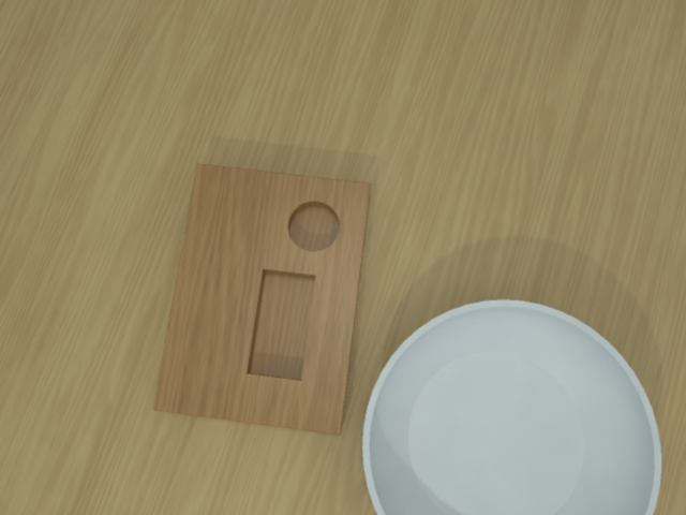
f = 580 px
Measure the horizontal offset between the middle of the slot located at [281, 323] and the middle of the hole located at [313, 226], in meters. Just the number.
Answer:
0.049
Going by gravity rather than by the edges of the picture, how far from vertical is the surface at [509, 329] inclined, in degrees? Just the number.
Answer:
49
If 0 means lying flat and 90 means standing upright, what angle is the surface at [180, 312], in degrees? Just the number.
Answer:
0
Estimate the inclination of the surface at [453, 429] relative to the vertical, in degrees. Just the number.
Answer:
90
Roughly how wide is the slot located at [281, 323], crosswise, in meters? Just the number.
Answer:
0.026
